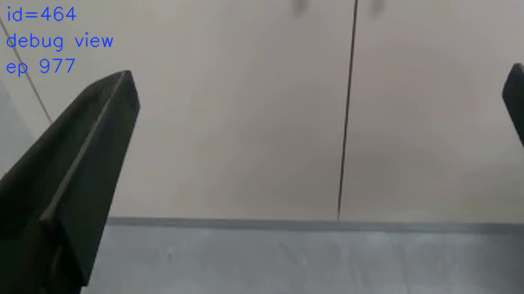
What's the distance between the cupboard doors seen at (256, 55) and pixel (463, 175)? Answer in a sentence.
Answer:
The distance separating the cupboard doors seen at (256, 55) and pixel (463, 175) is roughly 13.0 inches.
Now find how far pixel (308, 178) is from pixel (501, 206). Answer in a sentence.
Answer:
Measured point to point, pixel (501, 206) and pixel (308, 178) are 11.1 inches apart.
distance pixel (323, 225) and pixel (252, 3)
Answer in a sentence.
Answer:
Between pixel (323, 225) and pixel (252, 3), the distance is 19.0 inches.
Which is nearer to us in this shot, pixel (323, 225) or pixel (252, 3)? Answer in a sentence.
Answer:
Measured from the camera, the closer of pixel (323, 225) and pixel (252, 3) is pixel (252, 3).
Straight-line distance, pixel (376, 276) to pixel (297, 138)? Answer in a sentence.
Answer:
The segment joining pixel (376, 276) and pixel (297, 138) has a length of 12.5 inches.
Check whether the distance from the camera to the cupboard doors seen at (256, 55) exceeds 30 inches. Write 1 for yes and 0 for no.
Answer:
0
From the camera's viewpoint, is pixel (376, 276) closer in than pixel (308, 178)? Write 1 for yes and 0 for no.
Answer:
0
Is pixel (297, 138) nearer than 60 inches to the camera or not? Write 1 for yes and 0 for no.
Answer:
1
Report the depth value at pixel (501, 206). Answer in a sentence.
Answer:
Looking through the camera, pixel (501, 206) is about 27.4 inches away.
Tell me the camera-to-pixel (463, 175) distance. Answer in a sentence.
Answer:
Relative to the camera, pixel (463, 175) sits at a depth of 25.6 inches.
